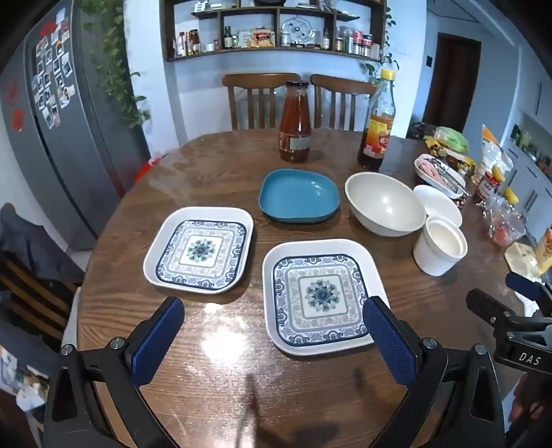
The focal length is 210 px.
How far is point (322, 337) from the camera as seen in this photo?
215mm

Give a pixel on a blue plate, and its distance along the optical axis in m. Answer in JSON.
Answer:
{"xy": [298, 195], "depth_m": 0.371}

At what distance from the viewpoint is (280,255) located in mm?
284

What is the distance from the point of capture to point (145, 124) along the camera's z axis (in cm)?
104.6

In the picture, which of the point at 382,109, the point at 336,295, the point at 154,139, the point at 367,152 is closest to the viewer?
the point at 336,295

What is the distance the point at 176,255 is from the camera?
28.8 cm

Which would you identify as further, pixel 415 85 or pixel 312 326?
pixel 415 85

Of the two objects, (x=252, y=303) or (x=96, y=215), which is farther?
(x=96, y=215)

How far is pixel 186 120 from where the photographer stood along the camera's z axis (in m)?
1.242

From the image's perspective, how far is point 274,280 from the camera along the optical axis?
0.870 feet

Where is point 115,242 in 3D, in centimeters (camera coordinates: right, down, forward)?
(-28.5, 1.2, 30.6)

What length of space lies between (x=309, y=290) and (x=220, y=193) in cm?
24.5

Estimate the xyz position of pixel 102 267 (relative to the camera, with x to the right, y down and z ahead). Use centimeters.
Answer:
(-28.8, 5.4, 26.9)

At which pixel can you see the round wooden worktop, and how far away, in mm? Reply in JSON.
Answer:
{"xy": [224, 165], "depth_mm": 455}

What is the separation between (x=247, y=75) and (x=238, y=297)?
1185 mm

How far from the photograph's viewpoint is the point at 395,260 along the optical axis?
11.25 inches

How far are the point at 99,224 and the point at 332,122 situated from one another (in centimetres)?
162.7

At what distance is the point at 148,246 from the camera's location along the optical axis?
0.302 m

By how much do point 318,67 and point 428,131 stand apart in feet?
6.287
